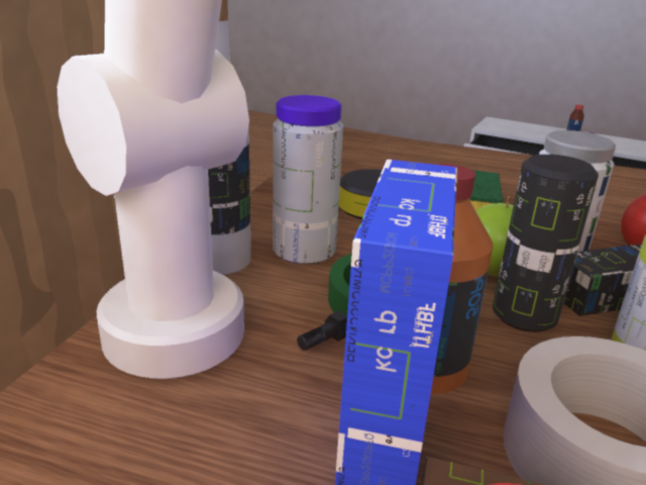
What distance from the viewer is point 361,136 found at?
0.940m

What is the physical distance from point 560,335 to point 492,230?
0.105 m

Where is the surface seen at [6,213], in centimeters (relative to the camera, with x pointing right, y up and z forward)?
(-34.4, 3.1, 61.3)

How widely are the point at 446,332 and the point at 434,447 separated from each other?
70mm

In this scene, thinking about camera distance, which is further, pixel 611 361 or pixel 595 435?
pixel 611 361

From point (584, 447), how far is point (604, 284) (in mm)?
222

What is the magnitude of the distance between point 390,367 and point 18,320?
57.6 centimetres

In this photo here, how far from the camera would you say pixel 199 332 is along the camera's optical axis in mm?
376

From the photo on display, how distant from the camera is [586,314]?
0.477 metres

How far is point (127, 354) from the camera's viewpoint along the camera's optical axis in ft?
1.227

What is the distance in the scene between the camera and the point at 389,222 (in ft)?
0.729

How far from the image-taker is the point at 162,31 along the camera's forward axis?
290mm

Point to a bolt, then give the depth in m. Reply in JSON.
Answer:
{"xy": [325, 331], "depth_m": 0.418}

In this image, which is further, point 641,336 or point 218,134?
point 641,336

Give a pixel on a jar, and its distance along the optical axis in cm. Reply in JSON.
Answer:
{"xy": [306, 178], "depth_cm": 49.1}

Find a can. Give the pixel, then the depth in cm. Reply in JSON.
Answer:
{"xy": [543, 240], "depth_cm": 41.4}

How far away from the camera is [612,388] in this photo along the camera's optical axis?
0.358 metres

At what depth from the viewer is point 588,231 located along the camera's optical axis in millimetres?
562

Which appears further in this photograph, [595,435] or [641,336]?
[641,336]

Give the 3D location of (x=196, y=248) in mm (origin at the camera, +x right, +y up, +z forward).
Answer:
(-84, -4, 373)

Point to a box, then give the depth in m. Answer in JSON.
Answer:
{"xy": [395, 322], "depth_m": 0.219}
